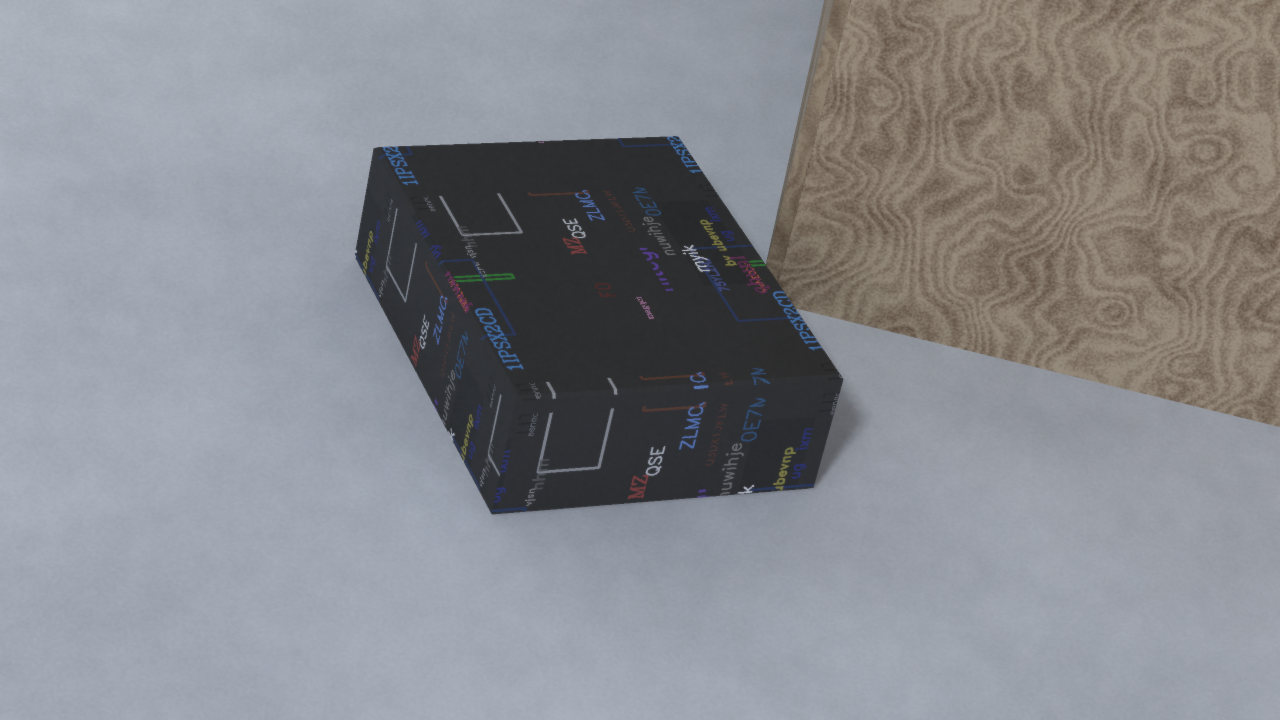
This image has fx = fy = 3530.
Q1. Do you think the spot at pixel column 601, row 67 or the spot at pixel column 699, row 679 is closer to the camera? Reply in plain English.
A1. Of the two, the spot at pixel column 601, row 67 and the spot at pixel column 699, row 679, the one nearest the camera is the spot at pixel column 699, row 679.

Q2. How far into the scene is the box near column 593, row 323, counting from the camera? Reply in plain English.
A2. Along the camera's viewing axis, the box near column 593, row 323 is 0.711 metres out.

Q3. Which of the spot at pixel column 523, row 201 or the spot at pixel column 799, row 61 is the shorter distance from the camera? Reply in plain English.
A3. For the spot at pixel column 523, row 201 versus the spot at pixel column 799, row 61, closer to the camera is the spot at pixel column 523, row 201.

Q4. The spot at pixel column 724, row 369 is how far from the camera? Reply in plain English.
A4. The spot at pixel column 724, row 369 appears at a camera distance of 0.707 metres.

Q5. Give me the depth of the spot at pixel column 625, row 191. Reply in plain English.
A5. The camera is separated from the spot at pixel column 625, row 191 by 0.755 metres.

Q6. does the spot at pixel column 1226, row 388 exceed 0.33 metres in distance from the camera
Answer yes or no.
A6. Yes

